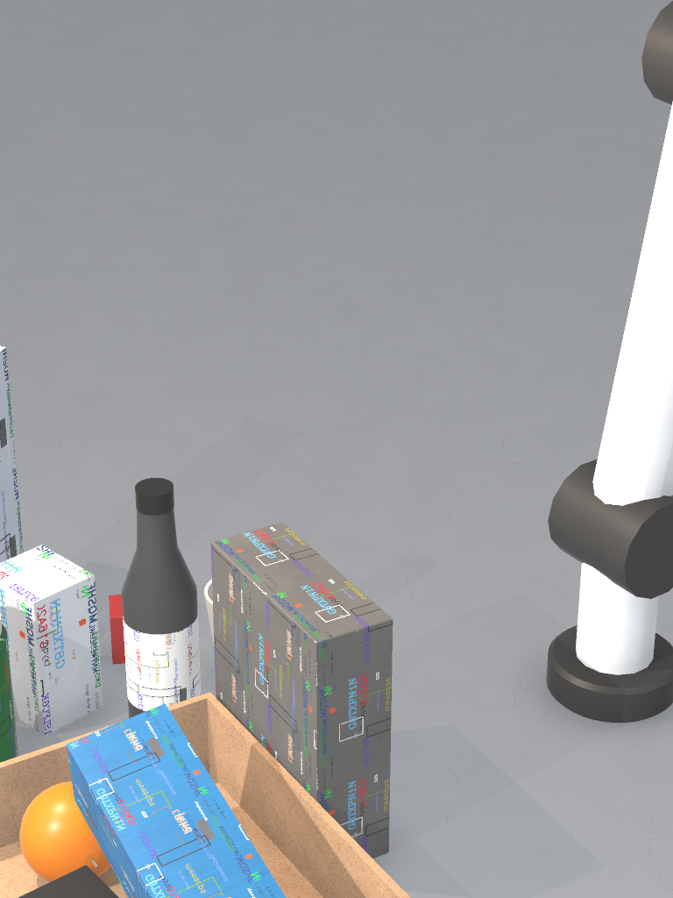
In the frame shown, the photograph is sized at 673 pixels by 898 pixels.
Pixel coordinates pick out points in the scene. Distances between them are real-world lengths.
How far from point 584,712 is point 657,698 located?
2.45 inches

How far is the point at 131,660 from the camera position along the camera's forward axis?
59.68 inches

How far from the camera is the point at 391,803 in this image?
4.876ft

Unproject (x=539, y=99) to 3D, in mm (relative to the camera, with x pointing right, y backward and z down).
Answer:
(342, -3189, -588)

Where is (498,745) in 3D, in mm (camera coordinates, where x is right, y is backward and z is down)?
(133, -1555, 244)

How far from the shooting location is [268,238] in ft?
8.533

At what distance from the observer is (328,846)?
135.4cm

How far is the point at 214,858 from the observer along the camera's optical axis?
4.077ft

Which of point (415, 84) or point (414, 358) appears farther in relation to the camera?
point (415, 84)

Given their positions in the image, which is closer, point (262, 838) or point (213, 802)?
point (213, 802)

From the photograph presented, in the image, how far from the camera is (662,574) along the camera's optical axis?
1.535 m

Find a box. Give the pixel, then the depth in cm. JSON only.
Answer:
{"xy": [308, 673], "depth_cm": 133.3}

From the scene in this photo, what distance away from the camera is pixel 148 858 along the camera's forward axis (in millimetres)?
1242

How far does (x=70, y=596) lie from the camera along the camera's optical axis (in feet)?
5.029

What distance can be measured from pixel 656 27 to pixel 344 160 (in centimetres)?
149.8

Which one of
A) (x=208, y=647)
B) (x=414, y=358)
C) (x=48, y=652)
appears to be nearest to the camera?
(x=48, y=652)

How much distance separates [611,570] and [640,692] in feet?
0.385

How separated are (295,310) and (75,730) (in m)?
0.914
